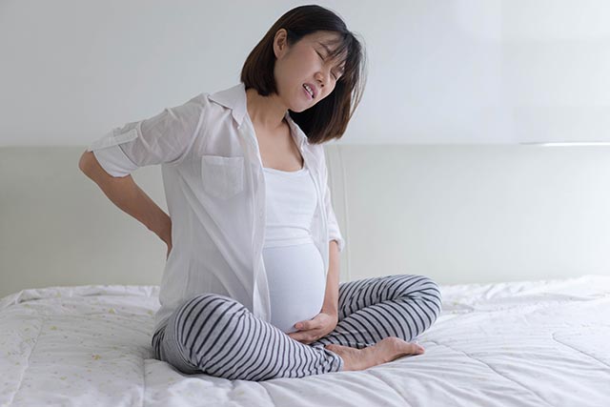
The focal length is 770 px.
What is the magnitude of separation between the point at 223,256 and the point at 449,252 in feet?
3.00

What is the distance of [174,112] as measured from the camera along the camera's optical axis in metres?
1.29

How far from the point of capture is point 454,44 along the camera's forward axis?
2.21 m

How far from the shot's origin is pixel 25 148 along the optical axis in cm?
188

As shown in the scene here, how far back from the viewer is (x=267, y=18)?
6.83 ft

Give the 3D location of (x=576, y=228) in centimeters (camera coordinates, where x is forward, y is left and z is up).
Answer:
(211, -74, -7)

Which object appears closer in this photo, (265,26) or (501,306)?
(501,306)

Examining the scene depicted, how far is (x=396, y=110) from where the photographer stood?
2.18m

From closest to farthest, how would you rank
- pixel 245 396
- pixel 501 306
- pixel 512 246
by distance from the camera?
pixel 245 396, pixel 501 306, pixel 512 246

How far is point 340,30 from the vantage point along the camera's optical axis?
1360 mm

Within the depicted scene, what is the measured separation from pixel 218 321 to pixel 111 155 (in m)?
0.37

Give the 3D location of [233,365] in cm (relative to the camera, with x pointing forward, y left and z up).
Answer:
(109, 10, -23)

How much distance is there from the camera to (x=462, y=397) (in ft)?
3.22

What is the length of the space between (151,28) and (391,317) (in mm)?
1080

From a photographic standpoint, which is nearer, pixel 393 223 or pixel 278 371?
pixel 278 371

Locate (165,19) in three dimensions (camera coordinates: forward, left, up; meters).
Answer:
(2.02, 0.37, 0.48)

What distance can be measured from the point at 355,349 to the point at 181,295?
0.30 meters

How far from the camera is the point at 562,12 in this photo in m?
2.27

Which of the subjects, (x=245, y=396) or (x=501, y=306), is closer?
(x=245, y=396)

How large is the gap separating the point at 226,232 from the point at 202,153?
0.47ft

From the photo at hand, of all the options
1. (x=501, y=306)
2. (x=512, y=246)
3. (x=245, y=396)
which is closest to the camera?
(x=245, y=396)

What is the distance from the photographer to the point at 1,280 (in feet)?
5.94
